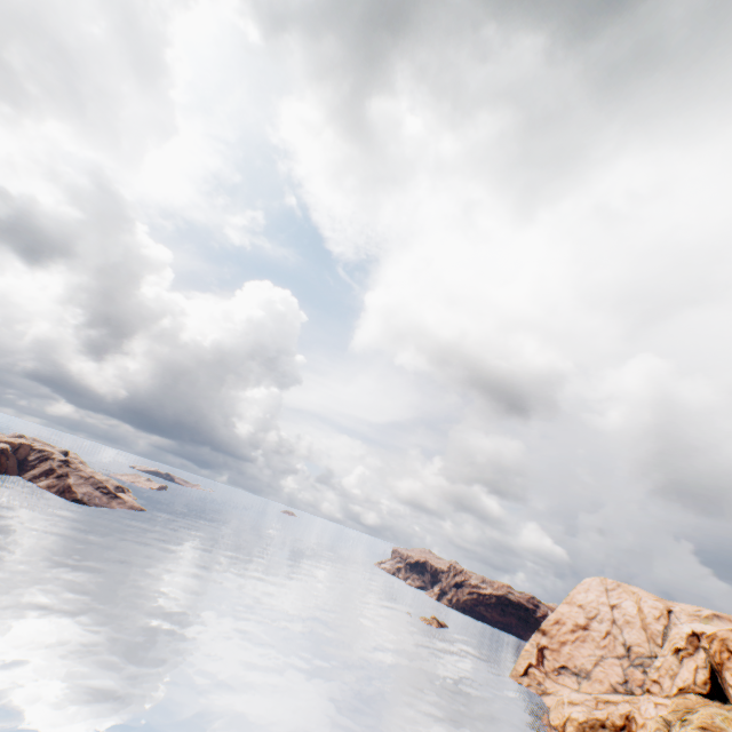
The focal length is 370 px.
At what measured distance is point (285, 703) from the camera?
145 feet

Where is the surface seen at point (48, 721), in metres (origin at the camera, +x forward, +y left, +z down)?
(30.50, 26.45, 29.59)

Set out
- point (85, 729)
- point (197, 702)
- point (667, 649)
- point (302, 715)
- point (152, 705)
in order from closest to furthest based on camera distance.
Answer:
point (85, 729)
point (152, 705)
point (197, 702)
point (302, 715)
point (667, 649)

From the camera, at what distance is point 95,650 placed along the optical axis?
42031mm

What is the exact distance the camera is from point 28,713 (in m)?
30.6

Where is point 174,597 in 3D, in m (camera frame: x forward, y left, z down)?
(64.19, 33.60, 40.62)

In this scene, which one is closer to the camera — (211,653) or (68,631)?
(68,631)

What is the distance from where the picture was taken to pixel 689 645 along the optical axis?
216ft

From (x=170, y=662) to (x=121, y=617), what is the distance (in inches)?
495

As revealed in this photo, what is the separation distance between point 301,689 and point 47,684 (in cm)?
2892

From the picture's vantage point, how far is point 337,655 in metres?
63.3

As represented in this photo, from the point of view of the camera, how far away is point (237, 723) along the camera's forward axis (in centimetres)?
3803

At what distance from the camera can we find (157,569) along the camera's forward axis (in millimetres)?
75500

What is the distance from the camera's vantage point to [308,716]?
142ft

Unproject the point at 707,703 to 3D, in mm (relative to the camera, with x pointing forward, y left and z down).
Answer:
(50812, -47399, 46922)

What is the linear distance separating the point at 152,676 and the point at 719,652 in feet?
276

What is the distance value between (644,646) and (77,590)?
4317 inches

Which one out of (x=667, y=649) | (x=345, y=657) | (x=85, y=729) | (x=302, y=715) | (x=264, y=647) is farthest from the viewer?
(x=667, y=649)

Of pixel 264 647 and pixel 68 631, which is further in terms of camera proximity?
pixel 264 647

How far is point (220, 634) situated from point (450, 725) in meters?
36.3

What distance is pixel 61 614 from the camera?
1838 inches

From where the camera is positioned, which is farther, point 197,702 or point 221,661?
point 221,661

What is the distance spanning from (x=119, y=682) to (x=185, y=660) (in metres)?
9.60
